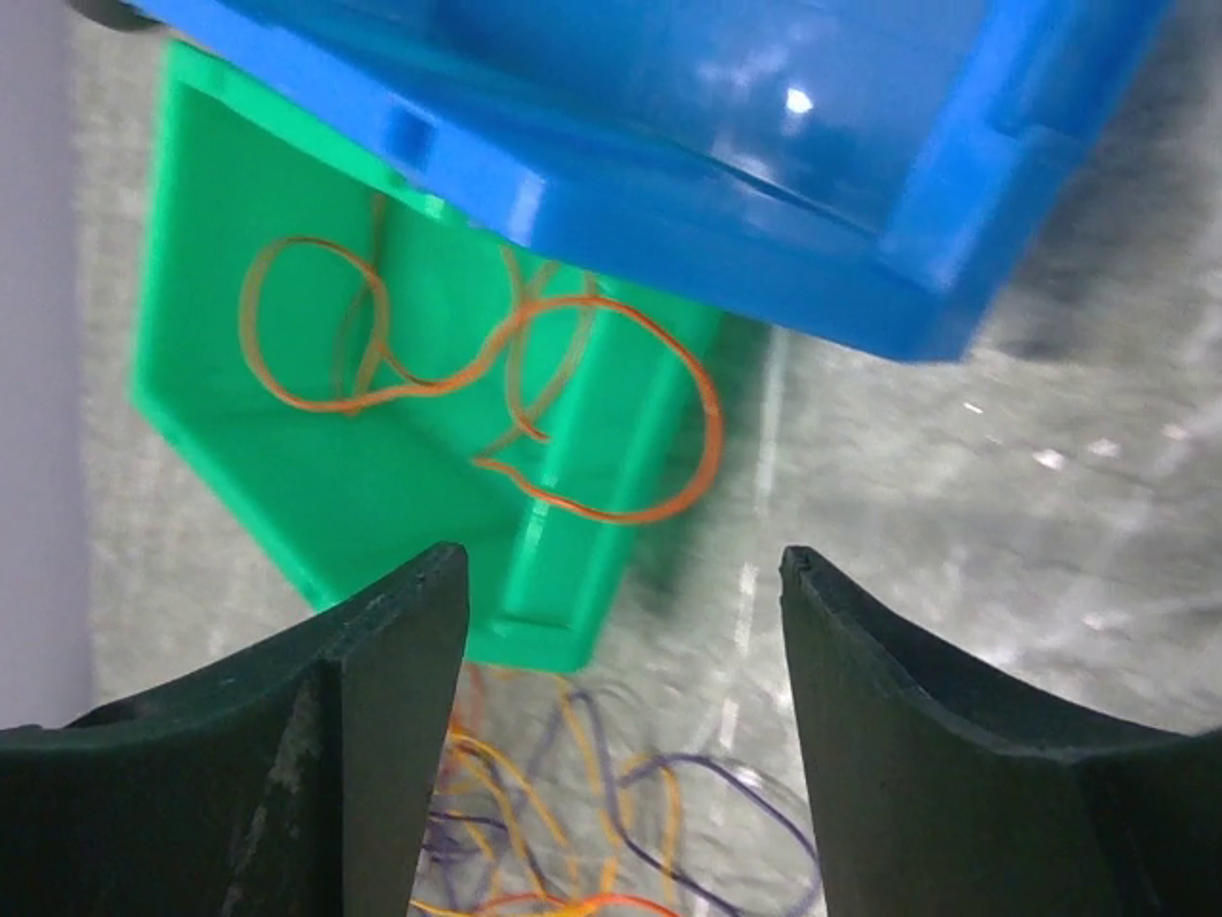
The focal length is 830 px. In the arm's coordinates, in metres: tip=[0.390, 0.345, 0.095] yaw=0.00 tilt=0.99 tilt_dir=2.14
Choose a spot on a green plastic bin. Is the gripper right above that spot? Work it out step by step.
Green plastic bin: at (348, 488)
Where the gripper would land: (834, 507)
Gap right in the picture ≈ -0.142 m
Gap up in the picture ≈ -0.001 m
Picture right, in the arm's axes = (cos(yaw), sin(yaw)) = (cos(0.00), sin(0.00)) = (1.000, 0.000)
Picture up, in the arm's axes = (-sin(yaw), cos(yaw)) = (0.000, 1.000)
Move = gap right · picture right + gap up · picture up = -0.142 · (1.000, 0.000) + (-0.001) · (0.000, 1.000) = (-0.142, -0.001) m
Goal = tip + move = (0.390, 0.345) + (-0.142, -0.001) = (0.248, 0.344) m
Distance to move = √((-0.142)² + (-0.001)²) = 0.142 m
Lined up (within 0.02 m)? 0.142 ≥ 0.02, so no
